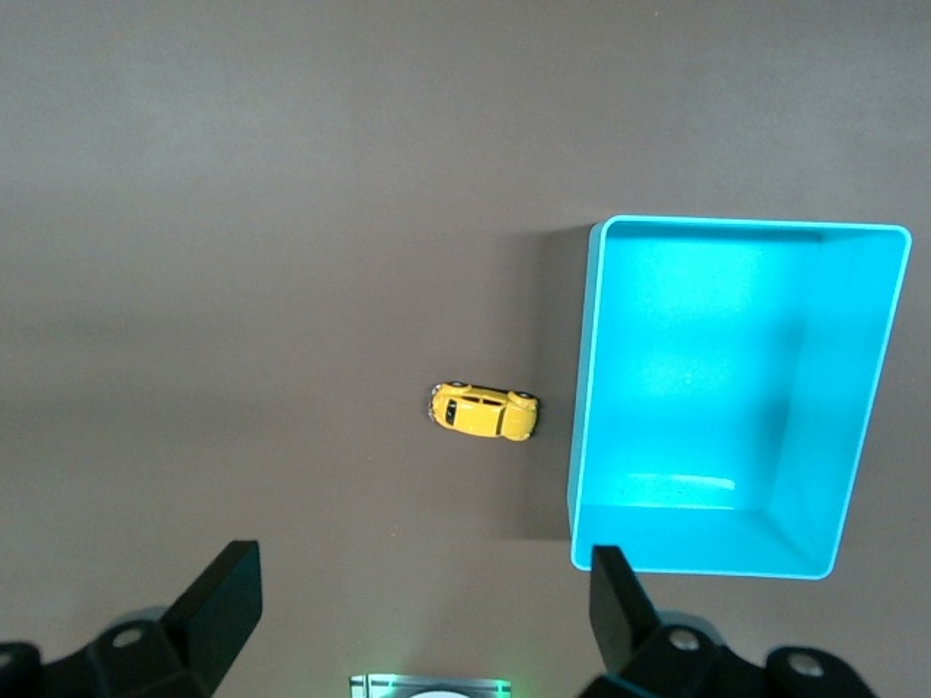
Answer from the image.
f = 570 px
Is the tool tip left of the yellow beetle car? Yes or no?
yes
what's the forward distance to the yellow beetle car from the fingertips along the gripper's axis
It's 0.382 m.
